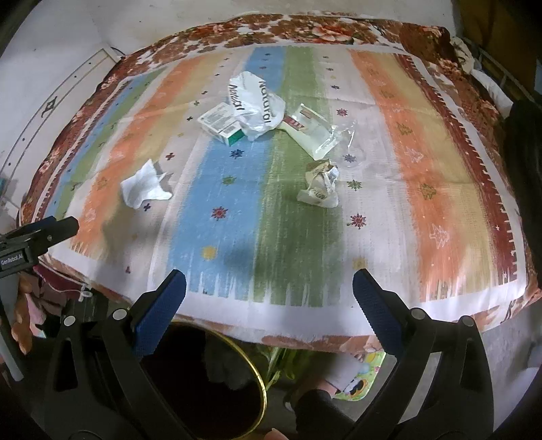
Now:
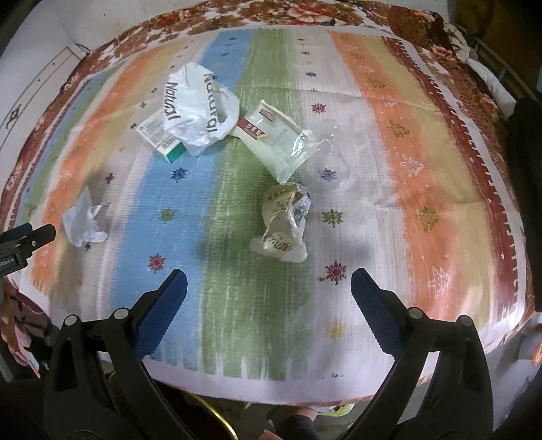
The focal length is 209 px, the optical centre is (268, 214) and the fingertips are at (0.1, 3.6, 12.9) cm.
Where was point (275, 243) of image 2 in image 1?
[315, 193]
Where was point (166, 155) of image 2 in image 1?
[228, 138]
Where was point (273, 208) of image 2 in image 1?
[313, 172]
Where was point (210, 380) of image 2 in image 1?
[256, 311]
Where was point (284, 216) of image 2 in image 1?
[321, 178]
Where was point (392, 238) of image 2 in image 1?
[399, 202]
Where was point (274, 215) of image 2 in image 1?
[314, 176]
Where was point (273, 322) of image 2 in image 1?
[313, 253]
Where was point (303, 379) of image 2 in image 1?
[336, 306]
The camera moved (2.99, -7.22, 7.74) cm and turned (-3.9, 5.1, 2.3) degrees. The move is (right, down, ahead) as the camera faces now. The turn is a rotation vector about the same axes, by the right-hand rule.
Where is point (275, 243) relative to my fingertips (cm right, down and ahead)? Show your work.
Match in image 1: (315, 193)
Lens distortion: small
Corrected for the turn = (315, 193) rotated by (3.9, -5.1, -2.3) degrees = (295, 177)
Disparity in y = 177 - 243 = -66 px
Pixels from centre = 177 - 214 = -37 px
Depth = (focal length * move down - pixels from centre * move ahead) / disparity = (209 * (-7.22) - (-37) * 7.74) / (-66) = (-1508.98 - (-286.38)) / (-66) = -1222.6 / (-66) = 18.5 cm
Right of the camera = (x - centre x) * depth / focal length = (275 - 268) * 18.5 / 209 = 0.6 cm
Down from the camera = (y - centre y) * depth / focal length = (243 - 214) * 18.5 / 209 = 2.6 cm
From the fingertips = (right, down, depth) - fingertips = (0.6, 2.6, 18.5) - (0.1, 3.6, 12.9) = (0.5, -1.0, 5.6) cm
Between the fingers? no
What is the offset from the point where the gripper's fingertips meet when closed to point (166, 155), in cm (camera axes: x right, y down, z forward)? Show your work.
Match in image 1: (228, 138)
Lens distortion: too large to triangulate
Depth by eye ≈ 24.4 cm
Right of the camera ≈ -13.5 cm
Down from the camera ≈ -7.8 cm
From the fingertips = (right, down, depth) - fingertips = (-13.5, -7.8, 24.4) - (0.1, 3.6, 12.9) = (-13.6, -11.4, 11.5) cm
Between the fingers? no
